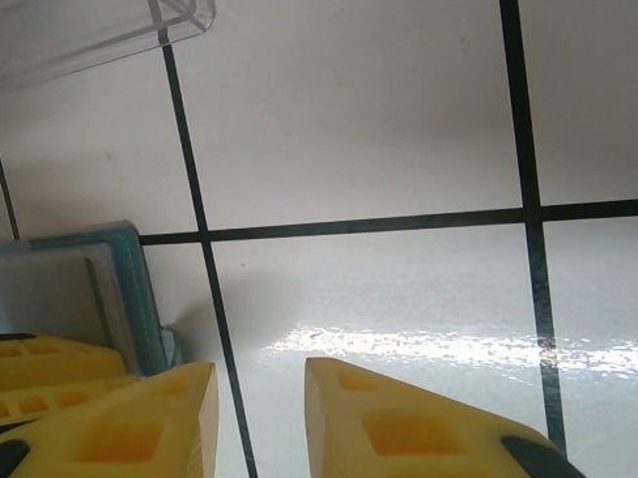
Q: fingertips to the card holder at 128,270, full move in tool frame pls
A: 47 mm to the left, 38 mm down and 91 mm forward
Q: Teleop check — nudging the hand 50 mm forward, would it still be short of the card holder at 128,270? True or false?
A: True
